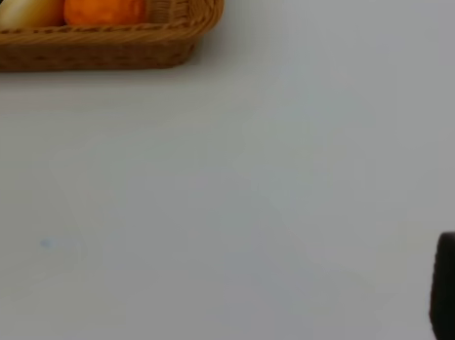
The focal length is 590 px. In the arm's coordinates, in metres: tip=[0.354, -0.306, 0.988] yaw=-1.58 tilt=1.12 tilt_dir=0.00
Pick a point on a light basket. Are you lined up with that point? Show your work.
Light basket: at (52, 49)
Going straight down, the gripper lands: below the image
Gap right in the image: about -0.122 m
Gap up in the image: about 0.314 m
Image right, in the arm's axes = (cos(yaw), sin(yaw)) = (cos(-1.58), sin(-1.58)) = (-0.009, -1.000)
Image up, in the arm's axes = (-sin(yaw), cos(yaw)) = (1.000, -0.009)
Move = gap right * image right + gap up * image up = -0.122 * (-0.009, -1.000) + 0.314 * (1.000, -0.009) = (0.315, 0.119) m
Goal = tip + move = (0.354, -0.306) + (0.315, 0.119) = (0.669, -0.187) m
Length of the move = sqrt(0.315^2 + 0.119^2) = 0.337 m
Lined up (within 0.02 m)? 0.337 >= 0.02, so no
